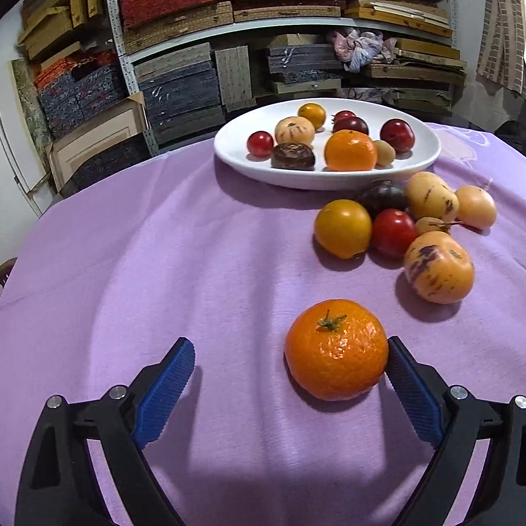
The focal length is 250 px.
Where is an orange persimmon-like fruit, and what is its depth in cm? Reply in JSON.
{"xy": [337, 345], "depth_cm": 9.7}
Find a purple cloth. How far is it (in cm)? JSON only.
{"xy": [176, 246], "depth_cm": 18.9}
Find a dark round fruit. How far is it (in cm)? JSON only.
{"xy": [353, 123], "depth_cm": 23.0}
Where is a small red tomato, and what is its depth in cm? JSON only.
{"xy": [394, 231], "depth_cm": 14.6}
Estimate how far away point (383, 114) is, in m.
0.296
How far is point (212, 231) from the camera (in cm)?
19.7
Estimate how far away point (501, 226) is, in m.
0.176
